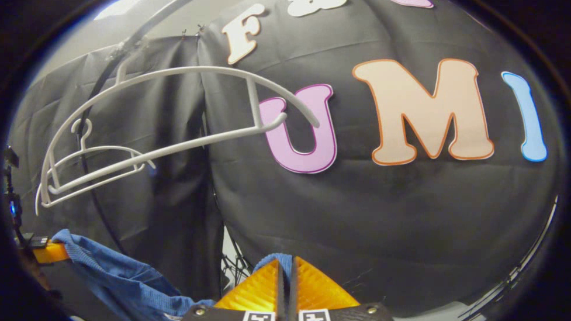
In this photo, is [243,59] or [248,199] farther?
[248,199]

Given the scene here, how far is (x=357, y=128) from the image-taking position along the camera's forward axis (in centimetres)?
45.8

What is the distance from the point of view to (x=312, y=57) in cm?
48.4

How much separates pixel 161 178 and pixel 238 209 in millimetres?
391

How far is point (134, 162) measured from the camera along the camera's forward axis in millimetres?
138

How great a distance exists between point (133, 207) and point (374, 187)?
85.3 cm

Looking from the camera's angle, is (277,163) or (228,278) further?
(228,278)

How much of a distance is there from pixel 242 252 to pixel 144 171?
0.715m

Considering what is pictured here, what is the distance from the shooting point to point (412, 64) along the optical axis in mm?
328

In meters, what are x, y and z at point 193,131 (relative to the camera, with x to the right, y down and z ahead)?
(-0.429, -0.167, 0.791)

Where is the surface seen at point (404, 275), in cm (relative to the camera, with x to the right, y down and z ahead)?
(41.8, 43.0, 42.2)

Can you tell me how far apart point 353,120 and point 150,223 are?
2.758ft

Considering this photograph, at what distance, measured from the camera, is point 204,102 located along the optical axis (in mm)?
823

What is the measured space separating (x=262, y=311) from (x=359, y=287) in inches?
28.96

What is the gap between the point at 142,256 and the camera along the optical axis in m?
0.502

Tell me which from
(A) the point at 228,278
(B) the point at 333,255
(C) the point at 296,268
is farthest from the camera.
(A) the point at 228,278

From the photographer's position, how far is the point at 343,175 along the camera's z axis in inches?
20.36

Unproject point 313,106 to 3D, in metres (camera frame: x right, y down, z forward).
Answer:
(0.078, -0.176, 0.505)

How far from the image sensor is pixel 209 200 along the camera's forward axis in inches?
34.19

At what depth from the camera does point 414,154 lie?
377 mm

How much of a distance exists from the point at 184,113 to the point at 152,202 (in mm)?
466

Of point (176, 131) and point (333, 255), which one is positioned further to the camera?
point (176, 131)

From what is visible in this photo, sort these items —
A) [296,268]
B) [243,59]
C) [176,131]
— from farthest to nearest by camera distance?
[176,131] > [243,59] > [296,268]
